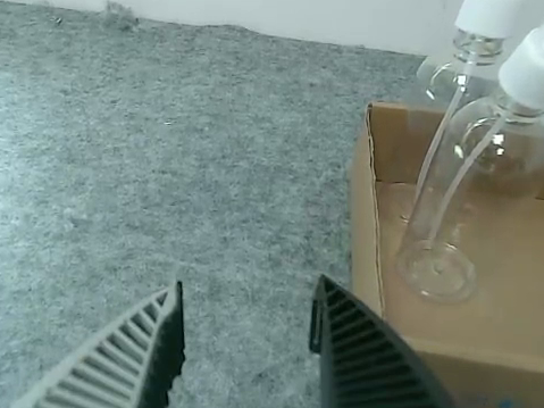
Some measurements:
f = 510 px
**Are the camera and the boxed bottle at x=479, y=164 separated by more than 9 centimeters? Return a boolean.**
true

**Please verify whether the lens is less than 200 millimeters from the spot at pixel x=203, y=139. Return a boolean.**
false

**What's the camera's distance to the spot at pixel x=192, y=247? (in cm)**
27 centimeters

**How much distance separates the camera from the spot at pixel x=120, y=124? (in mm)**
341 millimeters

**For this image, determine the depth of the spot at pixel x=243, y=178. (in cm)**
31 centimeters

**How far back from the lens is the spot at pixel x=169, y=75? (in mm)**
388 millimeters

